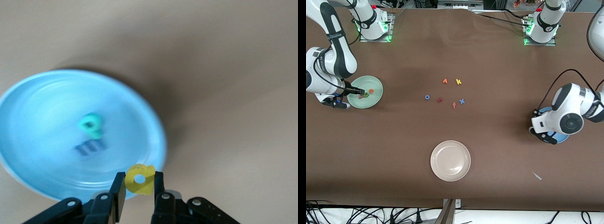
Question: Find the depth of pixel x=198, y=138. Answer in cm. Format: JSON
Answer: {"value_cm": 24.1}

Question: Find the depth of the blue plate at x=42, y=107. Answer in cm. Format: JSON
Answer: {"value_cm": 20.6}

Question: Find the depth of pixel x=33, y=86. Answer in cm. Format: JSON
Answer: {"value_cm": 18.3}

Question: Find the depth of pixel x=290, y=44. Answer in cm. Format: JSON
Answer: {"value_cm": 19.0}

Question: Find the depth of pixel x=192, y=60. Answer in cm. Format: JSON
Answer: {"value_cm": 19.3}

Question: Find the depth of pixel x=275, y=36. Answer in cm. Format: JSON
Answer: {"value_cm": 18.6}

